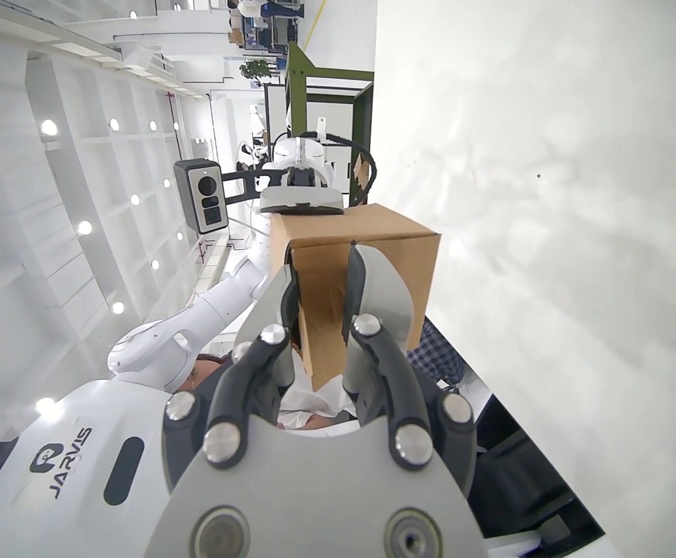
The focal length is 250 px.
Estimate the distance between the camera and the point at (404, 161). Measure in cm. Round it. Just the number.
47
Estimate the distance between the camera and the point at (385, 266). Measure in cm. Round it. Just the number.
11
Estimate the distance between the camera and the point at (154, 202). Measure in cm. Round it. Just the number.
545
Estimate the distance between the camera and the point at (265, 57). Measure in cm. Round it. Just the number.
429
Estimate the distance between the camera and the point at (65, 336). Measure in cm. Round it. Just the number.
329
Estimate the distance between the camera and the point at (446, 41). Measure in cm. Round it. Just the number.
32
